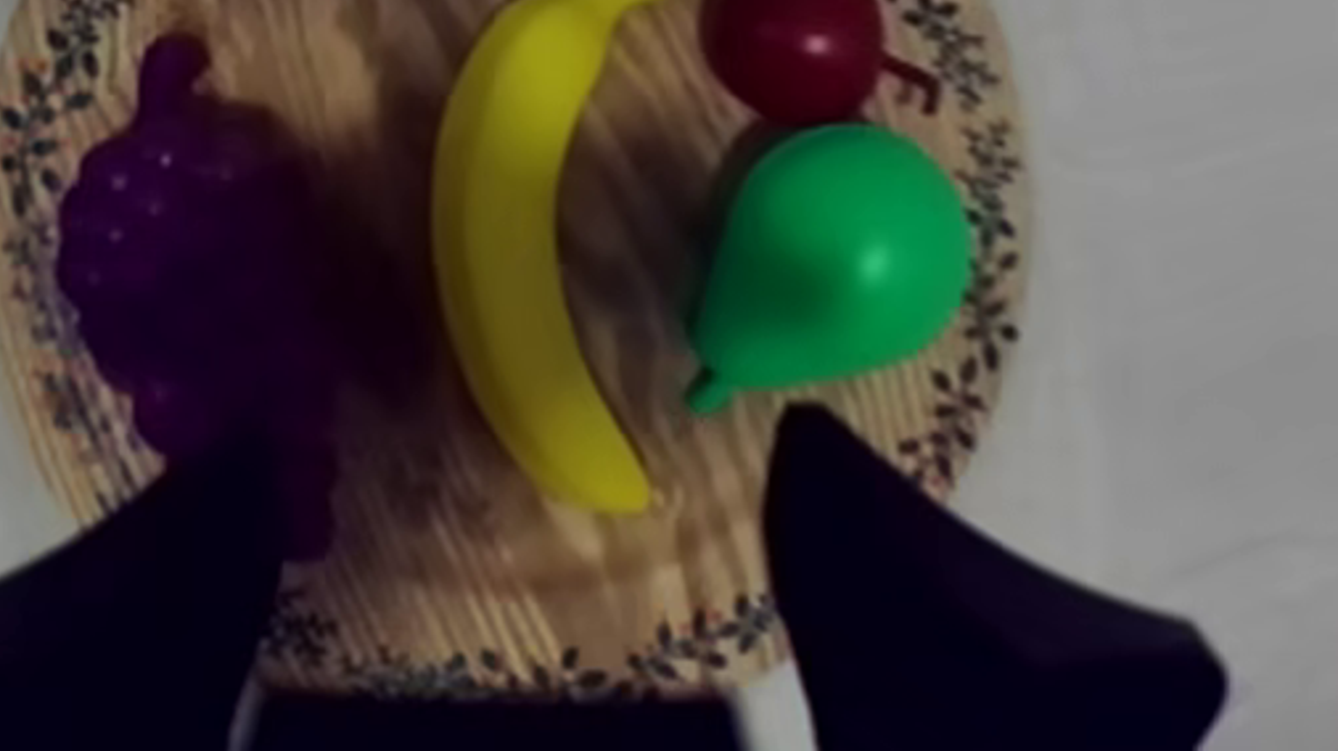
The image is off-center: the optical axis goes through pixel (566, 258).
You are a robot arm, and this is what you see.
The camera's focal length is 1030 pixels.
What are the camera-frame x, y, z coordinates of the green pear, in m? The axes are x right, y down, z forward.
[0.064, 0.001, 0.242]
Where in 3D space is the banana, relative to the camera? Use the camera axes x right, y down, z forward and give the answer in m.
[-0.007, 0.001, 0.248]
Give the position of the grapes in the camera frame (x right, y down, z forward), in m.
[-0.084, 0.009, 0.219]
